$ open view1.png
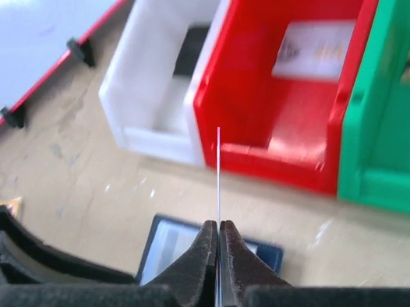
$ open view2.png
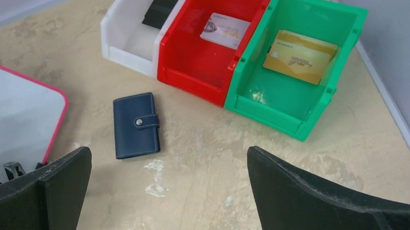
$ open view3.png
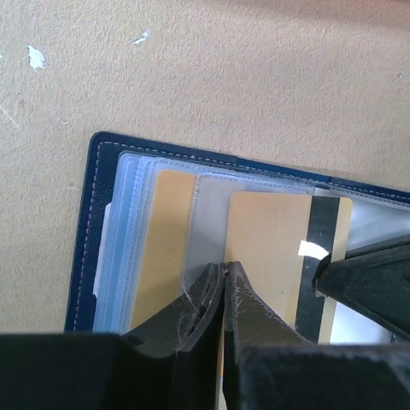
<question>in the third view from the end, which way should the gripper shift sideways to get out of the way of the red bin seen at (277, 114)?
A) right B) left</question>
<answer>B</answer>
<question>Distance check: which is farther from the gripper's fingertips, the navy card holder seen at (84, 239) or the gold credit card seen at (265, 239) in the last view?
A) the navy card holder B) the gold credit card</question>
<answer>A</answer>
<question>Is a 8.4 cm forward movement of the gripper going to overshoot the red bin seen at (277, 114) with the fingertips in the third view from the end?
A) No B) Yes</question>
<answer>A</answer>
